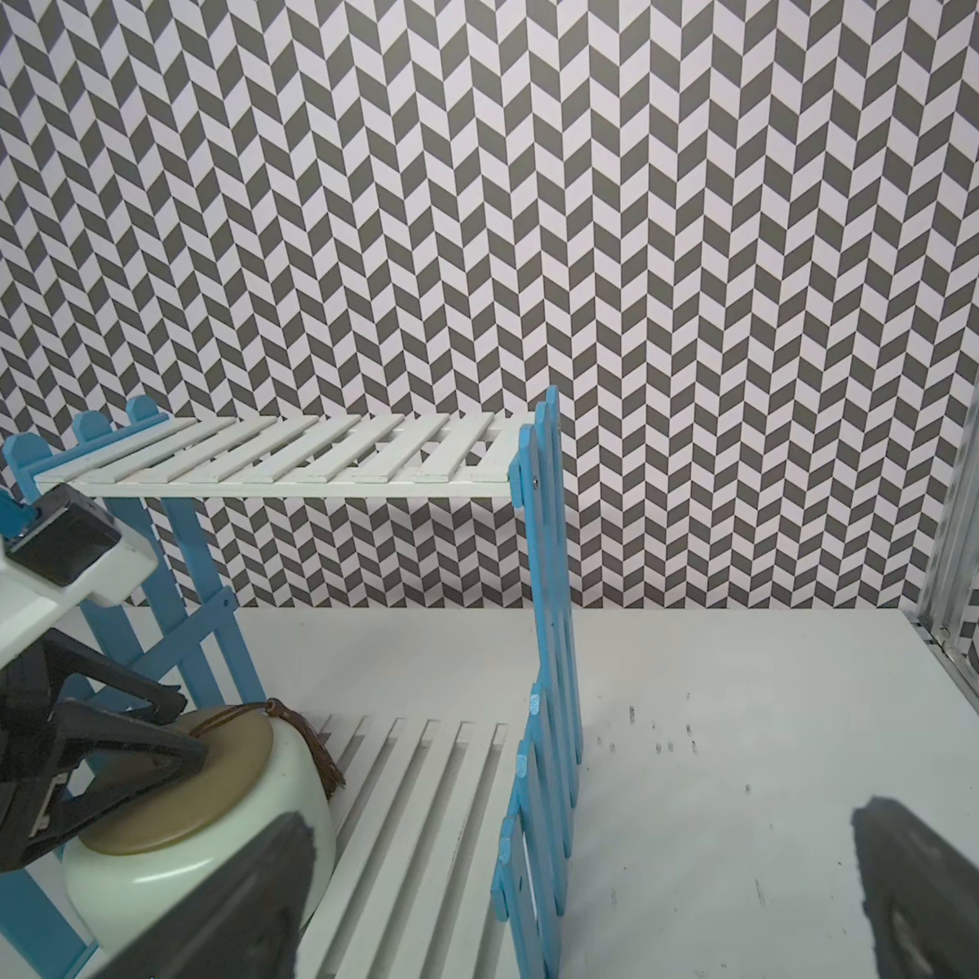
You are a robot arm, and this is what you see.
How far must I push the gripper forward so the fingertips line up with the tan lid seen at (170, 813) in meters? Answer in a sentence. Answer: The approach depth from the fingertips to the tan lid seen at (170, 813) is about 0.132 m.
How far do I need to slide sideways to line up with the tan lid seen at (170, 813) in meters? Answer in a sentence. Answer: To line the gripper up with the tan lid seen at (170, 813), it needs to move 0.210 m left.
